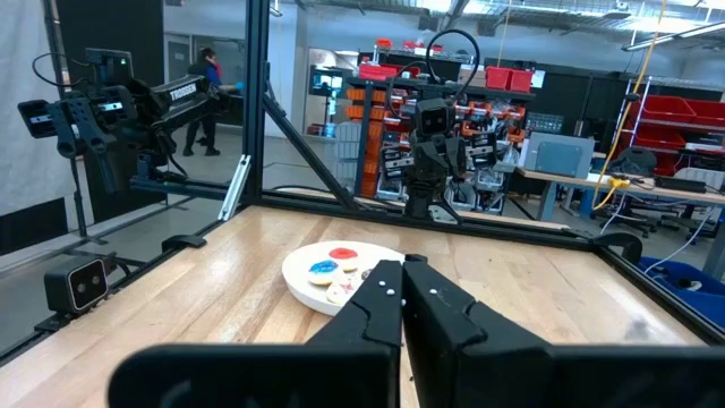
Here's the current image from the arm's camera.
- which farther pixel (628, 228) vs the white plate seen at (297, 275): Pixel (628, 228).
